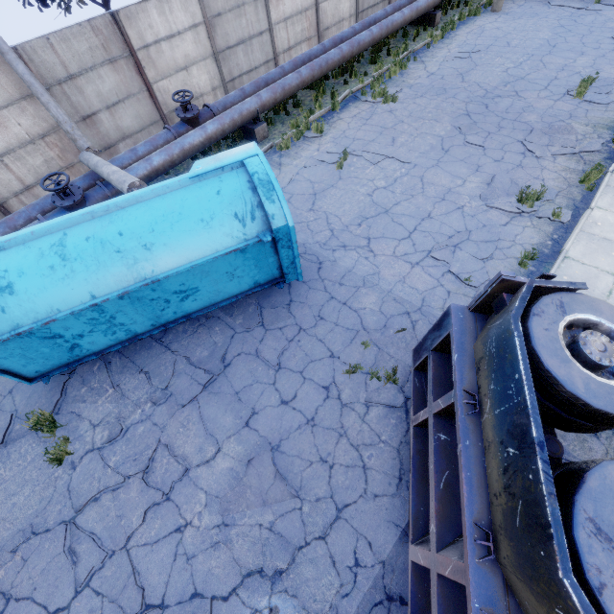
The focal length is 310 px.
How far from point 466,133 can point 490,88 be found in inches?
130

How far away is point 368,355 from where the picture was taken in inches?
234

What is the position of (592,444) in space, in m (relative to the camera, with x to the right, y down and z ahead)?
(4.38, 2.11, 4.71)

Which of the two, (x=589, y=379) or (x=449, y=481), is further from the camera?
(x=449, y=481)

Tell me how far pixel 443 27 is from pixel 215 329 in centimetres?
1809

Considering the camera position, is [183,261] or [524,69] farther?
[524,69]

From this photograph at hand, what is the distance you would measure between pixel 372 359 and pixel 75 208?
320 inches

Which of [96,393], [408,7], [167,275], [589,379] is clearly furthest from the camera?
[408,7]

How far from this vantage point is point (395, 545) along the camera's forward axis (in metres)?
4.31

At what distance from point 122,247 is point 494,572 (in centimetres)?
582

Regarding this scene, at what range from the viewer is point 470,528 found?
8.39ft

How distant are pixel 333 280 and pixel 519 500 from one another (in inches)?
208

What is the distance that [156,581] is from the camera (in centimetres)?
439

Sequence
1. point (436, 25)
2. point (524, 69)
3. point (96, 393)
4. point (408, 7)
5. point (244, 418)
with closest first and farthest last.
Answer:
point (244, 418), point (96, 393), point (524, 69), point (408, 7), point (436, 25)

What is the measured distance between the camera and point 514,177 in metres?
8.36

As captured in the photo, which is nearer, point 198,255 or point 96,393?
point 198,255

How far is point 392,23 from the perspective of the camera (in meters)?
13.1

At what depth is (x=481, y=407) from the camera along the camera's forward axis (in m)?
3.08

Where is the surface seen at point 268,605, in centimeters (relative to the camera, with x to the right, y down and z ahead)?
(-52, 400, 411)

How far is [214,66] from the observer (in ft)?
37.5

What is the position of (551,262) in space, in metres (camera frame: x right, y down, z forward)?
(5.31, -0.97, 6.68)

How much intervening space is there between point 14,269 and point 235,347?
369cm

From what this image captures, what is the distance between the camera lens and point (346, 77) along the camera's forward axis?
41.4ft
